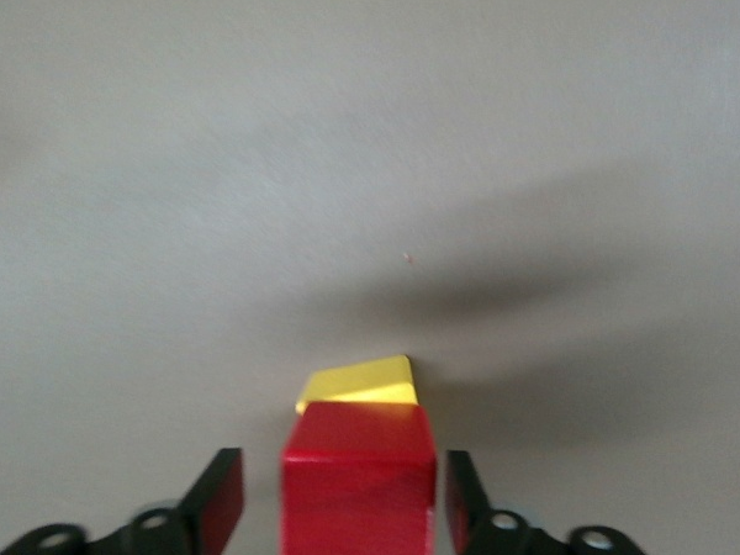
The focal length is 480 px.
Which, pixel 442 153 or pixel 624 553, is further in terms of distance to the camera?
pixel 442 153

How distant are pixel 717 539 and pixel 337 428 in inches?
9.11

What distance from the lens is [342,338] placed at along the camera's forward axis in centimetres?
24.3

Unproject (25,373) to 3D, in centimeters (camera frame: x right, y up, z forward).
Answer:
(-18.1, -5.0, 24.9)

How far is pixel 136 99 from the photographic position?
0.768ft

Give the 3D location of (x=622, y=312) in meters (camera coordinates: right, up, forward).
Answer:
(0.127, -0.018, 0.239)

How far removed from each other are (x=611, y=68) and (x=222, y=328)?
0.750ft

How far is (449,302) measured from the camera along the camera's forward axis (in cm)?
24.0

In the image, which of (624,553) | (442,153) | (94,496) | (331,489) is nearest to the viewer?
(624,553)

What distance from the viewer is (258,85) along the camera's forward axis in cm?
23.2

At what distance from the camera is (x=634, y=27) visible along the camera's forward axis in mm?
225

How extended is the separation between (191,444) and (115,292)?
0.09 metres

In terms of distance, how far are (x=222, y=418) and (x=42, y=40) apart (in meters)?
0.20

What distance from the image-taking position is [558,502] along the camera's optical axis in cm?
24.9

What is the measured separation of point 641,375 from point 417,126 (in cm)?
17.0

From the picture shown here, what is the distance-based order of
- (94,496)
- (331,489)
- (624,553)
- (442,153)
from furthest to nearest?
(94,496) → (442,153) → (331,489) → (624,553)

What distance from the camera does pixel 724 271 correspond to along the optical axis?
0.24 meters

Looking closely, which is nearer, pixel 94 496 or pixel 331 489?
pixel 331 489

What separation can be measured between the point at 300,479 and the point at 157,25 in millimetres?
217

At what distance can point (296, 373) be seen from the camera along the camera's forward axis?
0.24m

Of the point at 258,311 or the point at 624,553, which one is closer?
the point at 624,553

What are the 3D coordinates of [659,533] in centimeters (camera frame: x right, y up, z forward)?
(15.5, -13.8, 25.0)

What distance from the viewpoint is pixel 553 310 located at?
0.24 metres
